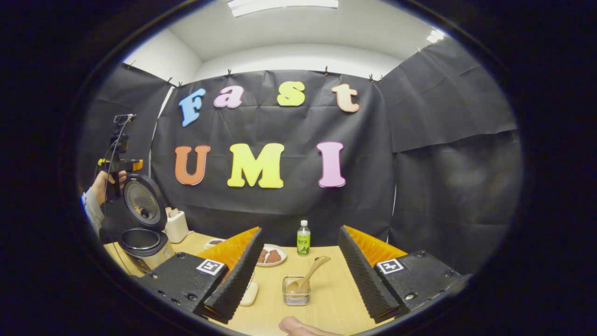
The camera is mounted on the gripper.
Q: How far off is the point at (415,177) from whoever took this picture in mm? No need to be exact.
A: around 703 millimetres
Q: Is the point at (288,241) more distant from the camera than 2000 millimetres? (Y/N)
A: N
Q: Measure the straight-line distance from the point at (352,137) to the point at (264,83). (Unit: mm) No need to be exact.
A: around 811 millimetres
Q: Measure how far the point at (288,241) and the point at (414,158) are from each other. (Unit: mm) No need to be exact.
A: around 977 millimetres
